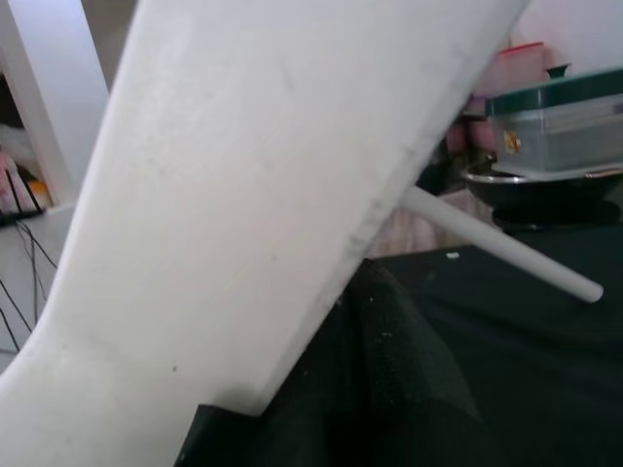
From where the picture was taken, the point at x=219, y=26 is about 6.4 centimeters away.
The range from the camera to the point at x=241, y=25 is 6.3 centimeters.
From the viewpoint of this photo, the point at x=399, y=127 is 6.7 centimeters away.
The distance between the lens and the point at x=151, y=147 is 6.8 centimeters.
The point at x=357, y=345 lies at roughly 6.6 centimeters from the camera.
